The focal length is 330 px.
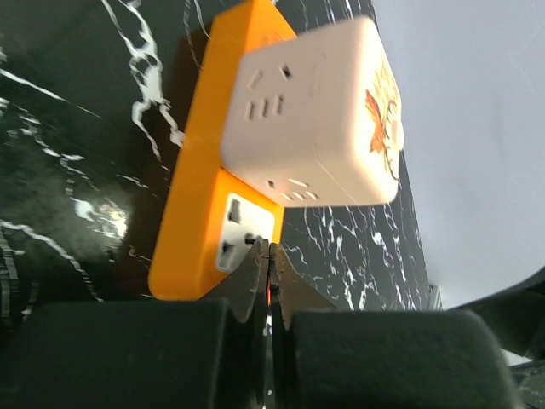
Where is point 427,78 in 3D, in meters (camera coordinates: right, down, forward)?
(0.220, -0.185, 0.472)

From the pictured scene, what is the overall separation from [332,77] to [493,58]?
44.0cm

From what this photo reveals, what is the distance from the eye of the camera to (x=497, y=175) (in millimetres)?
494

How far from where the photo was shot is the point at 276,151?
0.118m

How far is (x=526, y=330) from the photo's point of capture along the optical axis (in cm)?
26.0

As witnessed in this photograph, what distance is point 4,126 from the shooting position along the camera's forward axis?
0.104 metres

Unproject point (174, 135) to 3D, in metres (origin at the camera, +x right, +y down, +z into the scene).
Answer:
(-0.047, -0.034, 0.157)

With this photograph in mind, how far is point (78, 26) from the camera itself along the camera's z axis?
0.406 feet

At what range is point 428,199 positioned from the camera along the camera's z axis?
56.1 cm

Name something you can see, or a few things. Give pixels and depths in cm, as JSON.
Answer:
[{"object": "orange socket", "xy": [191, 204], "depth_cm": 13.8}]

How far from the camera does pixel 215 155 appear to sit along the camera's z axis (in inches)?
5.50

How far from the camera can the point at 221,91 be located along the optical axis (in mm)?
152

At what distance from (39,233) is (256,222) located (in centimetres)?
8.3

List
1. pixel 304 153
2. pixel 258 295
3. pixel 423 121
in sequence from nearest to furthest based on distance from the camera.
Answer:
pixel 258 295
pixel 304 153
pixel 423 121

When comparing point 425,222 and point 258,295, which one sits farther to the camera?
point 425,222

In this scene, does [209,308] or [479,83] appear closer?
[209,308]

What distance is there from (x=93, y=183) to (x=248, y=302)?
0.084 meters
